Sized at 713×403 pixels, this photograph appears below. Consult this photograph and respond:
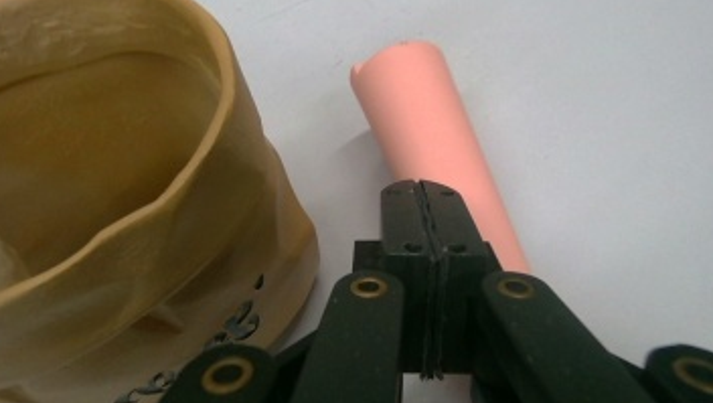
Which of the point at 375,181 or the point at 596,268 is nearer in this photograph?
the point at 596,268

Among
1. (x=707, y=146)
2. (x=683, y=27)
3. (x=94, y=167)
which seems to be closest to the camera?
(x=94, y=167)

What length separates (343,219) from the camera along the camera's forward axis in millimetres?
144

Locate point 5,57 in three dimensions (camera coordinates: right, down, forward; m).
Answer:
(-0.072, -0.029, 0.091)

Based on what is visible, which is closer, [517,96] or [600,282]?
[600,282]

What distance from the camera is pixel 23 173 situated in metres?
0.109

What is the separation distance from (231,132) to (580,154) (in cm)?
12.3

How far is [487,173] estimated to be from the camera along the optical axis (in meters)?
0.106

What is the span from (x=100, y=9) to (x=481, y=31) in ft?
0.458

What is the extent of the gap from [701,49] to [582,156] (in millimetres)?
73

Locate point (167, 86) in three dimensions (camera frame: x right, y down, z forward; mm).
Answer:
(-45, -28, 106)

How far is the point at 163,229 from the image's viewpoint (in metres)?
0.064

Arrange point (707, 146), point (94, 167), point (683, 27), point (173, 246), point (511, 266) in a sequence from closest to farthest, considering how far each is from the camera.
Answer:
point (173, 246) < point (511, 266) < point (94, 167) < point (707, 146) < point (683, 27)

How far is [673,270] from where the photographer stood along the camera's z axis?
126mm

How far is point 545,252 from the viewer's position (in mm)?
132

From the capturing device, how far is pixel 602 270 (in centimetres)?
12.8

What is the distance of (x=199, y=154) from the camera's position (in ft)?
0.214

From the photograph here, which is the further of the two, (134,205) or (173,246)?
(134,205)

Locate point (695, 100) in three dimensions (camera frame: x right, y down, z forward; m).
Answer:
(0.122, -0.036, 0.152)

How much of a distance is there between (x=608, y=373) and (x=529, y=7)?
17.3 centimetres

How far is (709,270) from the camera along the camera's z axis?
12.5 centimetres

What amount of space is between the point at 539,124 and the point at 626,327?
0.072 metres

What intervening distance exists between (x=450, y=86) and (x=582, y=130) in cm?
6.3
